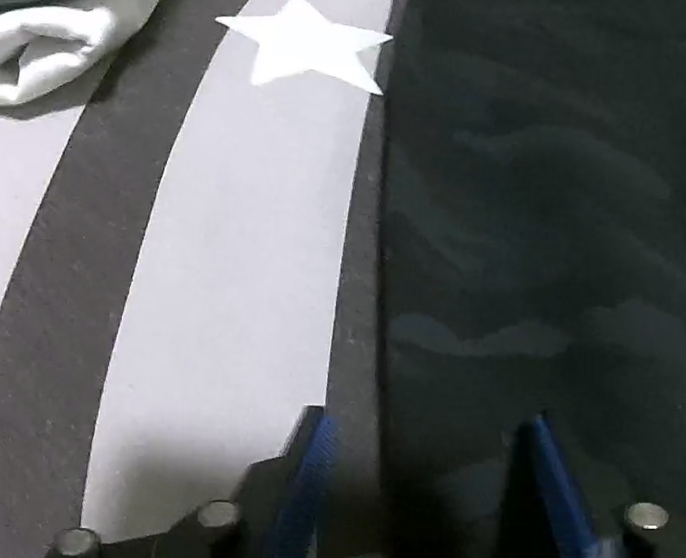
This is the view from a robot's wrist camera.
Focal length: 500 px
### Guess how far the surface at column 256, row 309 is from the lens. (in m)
It's about 0.131 m away.

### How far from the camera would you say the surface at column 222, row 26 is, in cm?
Roughly 17.5 cm from the viewpoint.

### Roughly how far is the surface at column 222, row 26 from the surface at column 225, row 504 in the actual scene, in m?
Close to 0.169 m.

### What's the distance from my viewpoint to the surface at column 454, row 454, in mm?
114 mm or so.

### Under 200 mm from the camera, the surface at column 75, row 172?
yes

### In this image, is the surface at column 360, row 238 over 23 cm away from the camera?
no

